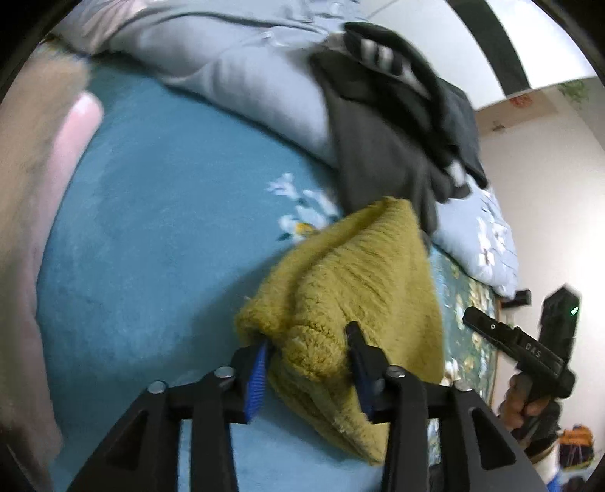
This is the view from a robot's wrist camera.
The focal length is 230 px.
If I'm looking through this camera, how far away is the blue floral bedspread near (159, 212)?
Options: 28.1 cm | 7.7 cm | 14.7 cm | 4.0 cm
14.7 cm
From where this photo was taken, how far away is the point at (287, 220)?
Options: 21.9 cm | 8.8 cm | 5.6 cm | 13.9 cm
21.9 cm
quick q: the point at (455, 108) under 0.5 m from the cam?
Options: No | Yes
Yes
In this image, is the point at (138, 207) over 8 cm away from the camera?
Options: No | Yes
Yes
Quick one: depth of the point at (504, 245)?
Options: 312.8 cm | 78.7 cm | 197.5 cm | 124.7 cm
78.7 cm
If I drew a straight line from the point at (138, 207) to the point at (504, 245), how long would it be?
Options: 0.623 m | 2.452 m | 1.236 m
1.236 m
